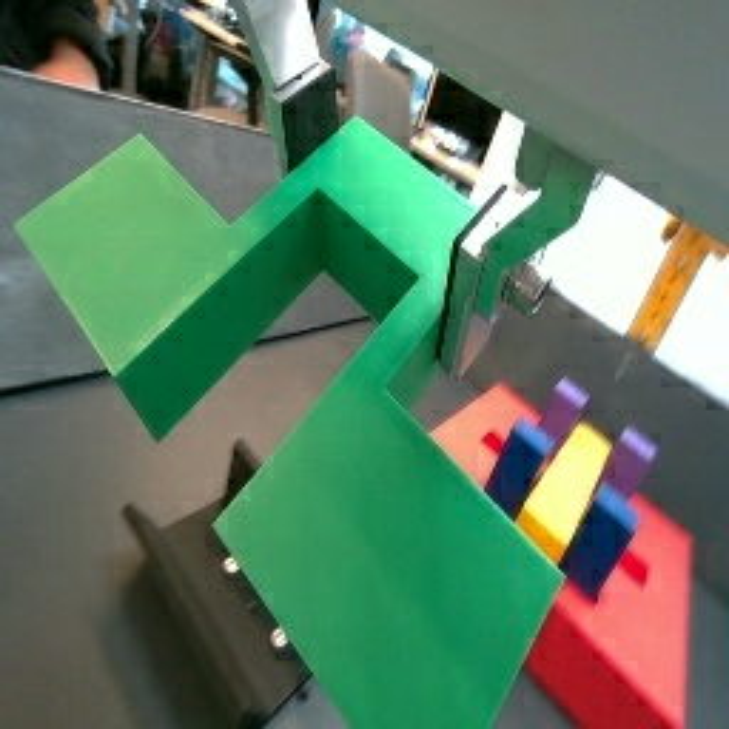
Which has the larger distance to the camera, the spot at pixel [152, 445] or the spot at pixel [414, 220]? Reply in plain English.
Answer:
It would be the spot at pixel [152, 445].
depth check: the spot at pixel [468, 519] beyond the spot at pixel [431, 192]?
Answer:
No.
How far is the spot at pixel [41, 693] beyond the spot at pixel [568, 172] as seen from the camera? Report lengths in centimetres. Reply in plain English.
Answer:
About 13.6 cm further away.
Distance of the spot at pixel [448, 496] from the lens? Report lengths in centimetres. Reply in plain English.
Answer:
The spot at pixel [448, 496] sits about 10.0 cm away.
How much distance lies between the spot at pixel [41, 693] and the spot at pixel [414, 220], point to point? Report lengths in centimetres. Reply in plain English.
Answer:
They're about 25.1 cm apart.
